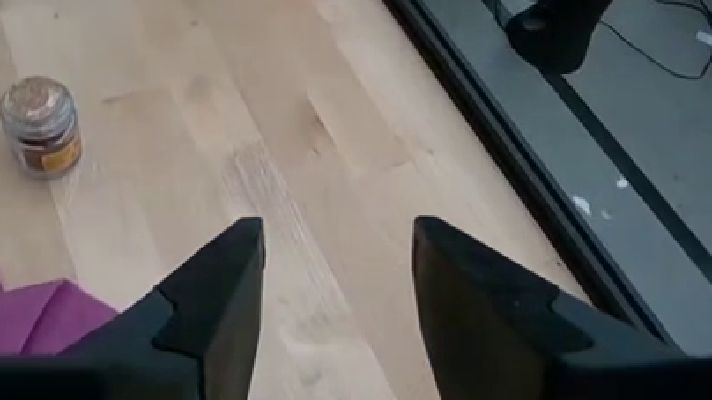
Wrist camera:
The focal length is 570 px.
How wide is the jar located at (37, 103) where the fingers would close on it?
(A) 3.9 cm (B) 2.5 cm
(A) 3.9 cm
how far away is the jar located at (37, 103) from the camera in this shot
(A) 66.8 cm (B) 30.8 cm
(B) 30.8 cm
